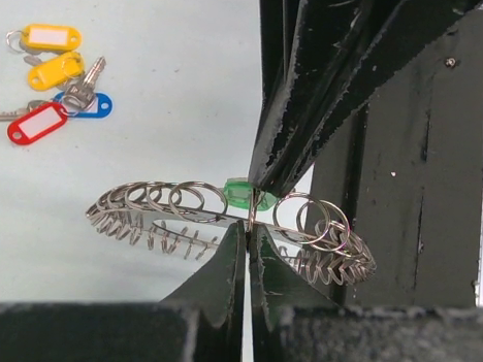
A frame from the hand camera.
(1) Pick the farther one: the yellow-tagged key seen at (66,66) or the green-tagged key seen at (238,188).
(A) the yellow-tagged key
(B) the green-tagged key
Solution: A
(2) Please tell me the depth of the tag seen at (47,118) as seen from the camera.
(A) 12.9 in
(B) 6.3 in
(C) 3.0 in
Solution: A
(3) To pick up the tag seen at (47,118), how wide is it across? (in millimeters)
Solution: 21 mm
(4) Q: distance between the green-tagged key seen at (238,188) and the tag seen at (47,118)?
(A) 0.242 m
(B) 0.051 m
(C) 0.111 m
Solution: A
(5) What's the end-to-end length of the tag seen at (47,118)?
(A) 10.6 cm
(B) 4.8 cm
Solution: B
